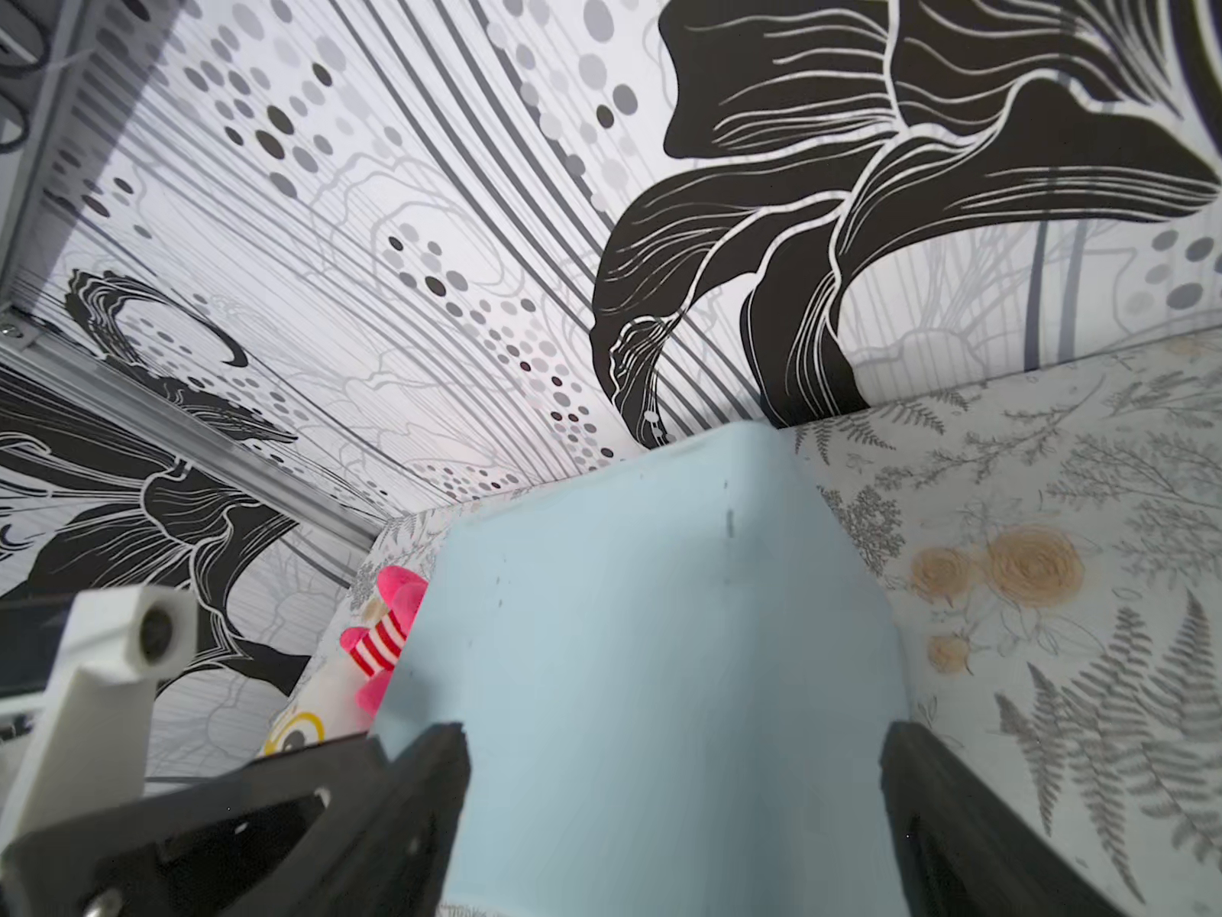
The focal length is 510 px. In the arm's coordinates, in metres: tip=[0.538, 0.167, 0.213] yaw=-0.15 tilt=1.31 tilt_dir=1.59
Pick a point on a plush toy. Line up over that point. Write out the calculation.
Plush toy: at (373, 644)
Where the gripper would land: (928, 904)
Offset right in the image ≈ -0.373 m
Offset up in the image ≈ 0.173 m
Image right, in the arm's axes = (cos(yaw), sin(yaw)) = (cos(-0.15), sin(-0.15)) = (0.989, -0.149)
Image up, in the arm's axes = (-sin(yaw), cos(yaw)) = (0.149, 0.989)
Move = offset right × image right + offset up × image up = -0.373 × (0.989, -0.149) + 0.173 × (0.149, 0.989) = (-0.343, 0.227) m
Target = tip + move = (0.538, 0.167) + (-0.343, 0.227) = (0.195, 0.394) m
Distance to move = √((-0.343)² + 0.227²) = 0.411 m
Already lined up (within 0.02 m)? 0.411 ≥ 0.02, so no
